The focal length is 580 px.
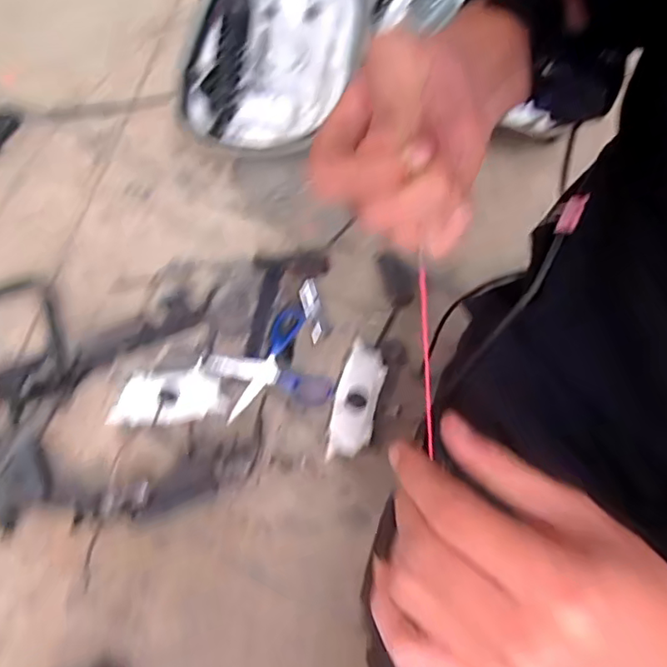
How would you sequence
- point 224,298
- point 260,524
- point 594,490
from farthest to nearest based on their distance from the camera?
point 224,298 > point 260,524 > point 594,490

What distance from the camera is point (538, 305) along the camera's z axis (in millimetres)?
379

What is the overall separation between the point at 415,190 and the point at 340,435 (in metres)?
0.542

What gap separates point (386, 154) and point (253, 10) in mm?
753

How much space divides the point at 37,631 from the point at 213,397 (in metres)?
0.343

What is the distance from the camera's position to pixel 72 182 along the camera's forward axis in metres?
0.817

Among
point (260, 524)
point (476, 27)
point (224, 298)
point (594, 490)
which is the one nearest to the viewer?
point (476, 27)

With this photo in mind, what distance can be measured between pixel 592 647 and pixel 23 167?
0.887 meters

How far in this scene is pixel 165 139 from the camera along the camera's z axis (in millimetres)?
836

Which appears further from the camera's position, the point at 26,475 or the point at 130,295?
the point at 130,295

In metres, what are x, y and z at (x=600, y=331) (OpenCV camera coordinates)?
(0.164, -0.003, 0.360)

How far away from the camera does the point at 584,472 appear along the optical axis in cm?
37.7

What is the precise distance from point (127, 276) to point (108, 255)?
4.5cm

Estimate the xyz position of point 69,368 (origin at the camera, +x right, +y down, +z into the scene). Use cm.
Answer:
(-33.8, 4.3, 74.6)

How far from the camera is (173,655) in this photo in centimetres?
71.4

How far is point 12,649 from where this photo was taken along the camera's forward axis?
2.368 feet

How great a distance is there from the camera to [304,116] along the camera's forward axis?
0.782 m

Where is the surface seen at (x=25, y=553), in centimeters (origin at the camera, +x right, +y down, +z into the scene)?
(-38.4, 27.1, 74.4)

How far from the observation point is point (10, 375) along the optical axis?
2.498 ft

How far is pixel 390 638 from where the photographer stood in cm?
24.1

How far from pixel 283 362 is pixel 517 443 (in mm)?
417

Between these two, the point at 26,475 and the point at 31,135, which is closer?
the point at 26,475

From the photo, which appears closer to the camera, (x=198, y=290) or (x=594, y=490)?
(x=594, y=490)
